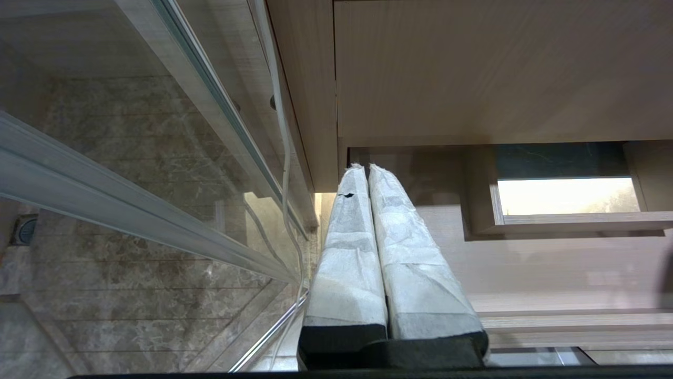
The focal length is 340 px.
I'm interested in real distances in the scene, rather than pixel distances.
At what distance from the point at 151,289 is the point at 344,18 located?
2.992ft

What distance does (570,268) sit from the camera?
0.73 metres

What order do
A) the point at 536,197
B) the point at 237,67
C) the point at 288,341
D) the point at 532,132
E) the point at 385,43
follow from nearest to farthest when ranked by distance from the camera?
the point at 237,67
the point at 385,43
the point at 532,132
the point at 536,197
the point at 288,341

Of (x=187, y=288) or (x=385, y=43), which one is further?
(x=187, y=288)

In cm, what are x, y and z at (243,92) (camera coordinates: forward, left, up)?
(32.0, 8.4, 9.9)

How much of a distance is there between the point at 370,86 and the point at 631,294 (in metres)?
0.74

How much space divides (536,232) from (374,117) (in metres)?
0.48

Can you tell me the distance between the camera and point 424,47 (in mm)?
355

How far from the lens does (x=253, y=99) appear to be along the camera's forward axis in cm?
34.4

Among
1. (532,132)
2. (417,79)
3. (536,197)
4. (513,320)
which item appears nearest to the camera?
(417,79)

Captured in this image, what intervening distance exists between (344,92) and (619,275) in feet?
2.40

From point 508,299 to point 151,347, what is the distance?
883 millimetres

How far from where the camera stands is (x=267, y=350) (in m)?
0.91

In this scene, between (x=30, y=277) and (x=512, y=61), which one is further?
(x=30, y=277)

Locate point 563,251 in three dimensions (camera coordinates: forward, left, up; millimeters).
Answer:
(736, -506, -118)

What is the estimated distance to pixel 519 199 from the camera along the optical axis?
0.78 m

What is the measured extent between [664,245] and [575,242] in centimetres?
19.4

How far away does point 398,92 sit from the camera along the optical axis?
43.3 centimetres

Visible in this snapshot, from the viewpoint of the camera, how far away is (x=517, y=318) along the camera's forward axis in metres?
0.68

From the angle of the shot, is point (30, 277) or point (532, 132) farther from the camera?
point (30, 277)

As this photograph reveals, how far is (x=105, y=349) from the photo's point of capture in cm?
90.1

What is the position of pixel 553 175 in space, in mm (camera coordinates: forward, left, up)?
(807, -531, 53)

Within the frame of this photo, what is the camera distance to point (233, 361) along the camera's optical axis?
0.88 meters
